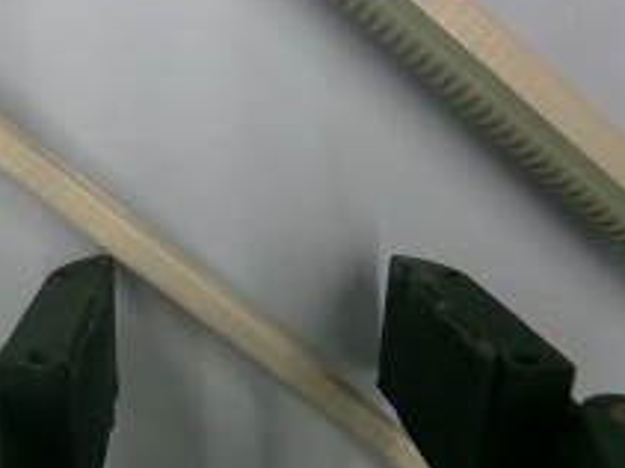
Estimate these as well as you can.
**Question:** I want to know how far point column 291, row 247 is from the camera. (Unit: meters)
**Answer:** 0.106 m

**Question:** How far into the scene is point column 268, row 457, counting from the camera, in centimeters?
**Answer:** 10.6 cm

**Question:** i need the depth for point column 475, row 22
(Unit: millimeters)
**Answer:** 107 mm

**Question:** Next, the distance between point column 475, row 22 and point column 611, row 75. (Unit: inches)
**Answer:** 1.1 in

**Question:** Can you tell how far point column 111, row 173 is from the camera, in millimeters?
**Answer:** 98 mm

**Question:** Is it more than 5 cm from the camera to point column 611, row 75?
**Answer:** yes

